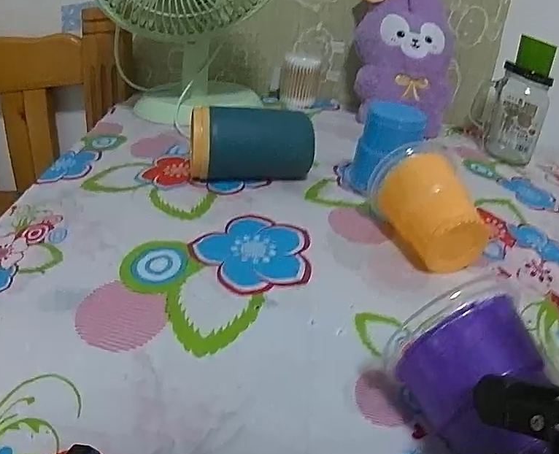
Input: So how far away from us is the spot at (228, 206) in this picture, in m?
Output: The camera is 0.365 meters from the spot at (228, 206).
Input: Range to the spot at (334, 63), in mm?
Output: Estimated at 658 millimeters.
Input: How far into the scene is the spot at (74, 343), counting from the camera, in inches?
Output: 8.8 inches from the camera.
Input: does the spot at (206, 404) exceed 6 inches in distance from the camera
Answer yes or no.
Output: yes
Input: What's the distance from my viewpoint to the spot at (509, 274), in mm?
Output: Roughly 322 millimeters from the viewpoint.
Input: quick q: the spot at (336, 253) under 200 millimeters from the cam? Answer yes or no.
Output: no
